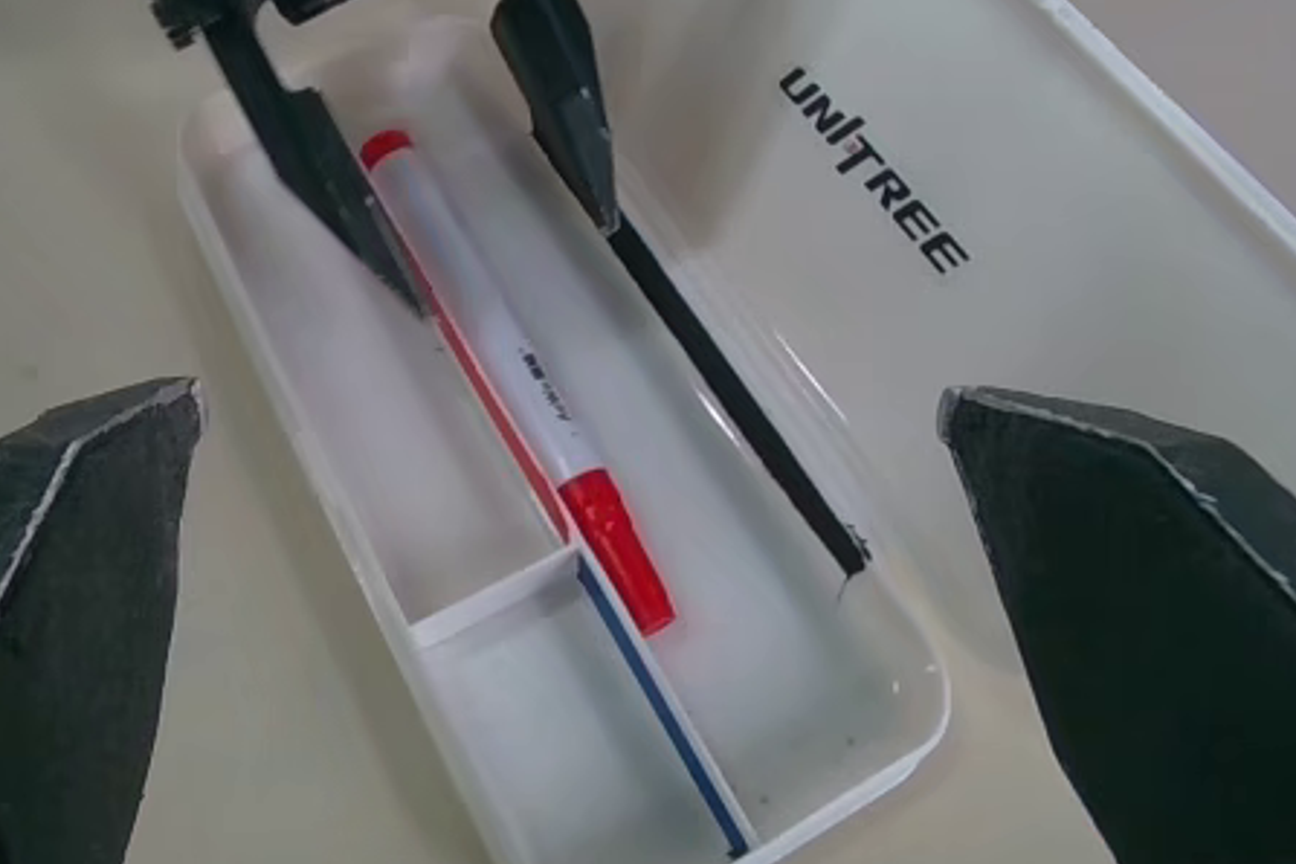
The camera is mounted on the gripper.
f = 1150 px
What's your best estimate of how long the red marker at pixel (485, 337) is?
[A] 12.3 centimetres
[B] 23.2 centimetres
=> A
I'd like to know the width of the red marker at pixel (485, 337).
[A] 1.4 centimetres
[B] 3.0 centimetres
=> A
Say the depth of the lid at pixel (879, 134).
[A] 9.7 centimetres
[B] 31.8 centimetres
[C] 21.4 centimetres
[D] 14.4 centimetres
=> C
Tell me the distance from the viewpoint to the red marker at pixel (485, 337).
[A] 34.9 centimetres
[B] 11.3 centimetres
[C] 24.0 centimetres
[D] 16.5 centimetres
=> C
